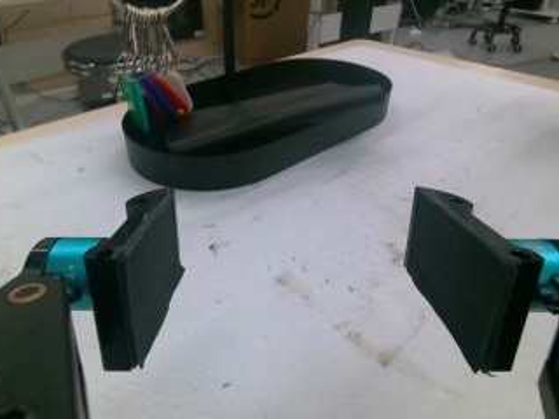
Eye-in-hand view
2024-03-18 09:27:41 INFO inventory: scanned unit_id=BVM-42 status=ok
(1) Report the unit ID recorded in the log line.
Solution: The unit ID recorded is BVM-42.
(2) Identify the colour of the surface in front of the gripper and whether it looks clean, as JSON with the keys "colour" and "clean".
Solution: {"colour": "white", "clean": false}
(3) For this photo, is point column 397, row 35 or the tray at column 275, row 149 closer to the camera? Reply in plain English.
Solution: The tray at column 275, row 149.
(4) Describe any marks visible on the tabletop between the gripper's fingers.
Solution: There are scattered brownish smudges and small dark specks on the tabletop.
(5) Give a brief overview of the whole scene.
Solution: A gripper with two black fingers is open over a worn white tabletop. Beyond it is a long black tray with rounded ends, with a bunch of colourful tags hanging from metal rings at its left end. A cluttered room with a stool, a cardboard box and a wheeled chair base is in the background.
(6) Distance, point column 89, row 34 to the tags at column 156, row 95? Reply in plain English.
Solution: It comes to 165.0 centimeters.
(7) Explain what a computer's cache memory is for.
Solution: Cache memory keeps frequently used data close to the processor so that it can be accessed faster than from main memory.
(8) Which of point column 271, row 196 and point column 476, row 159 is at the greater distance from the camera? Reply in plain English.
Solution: Point column 476, row 159, by depth.
